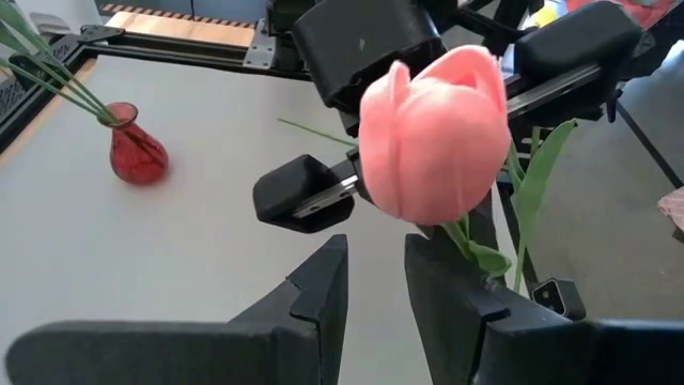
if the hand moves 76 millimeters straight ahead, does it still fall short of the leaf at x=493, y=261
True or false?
false
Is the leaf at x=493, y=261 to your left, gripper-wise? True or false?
false
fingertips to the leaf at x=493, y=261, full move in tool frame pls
right by 57 millimeters, down by 26 millimeters, forward by 41 millimeters
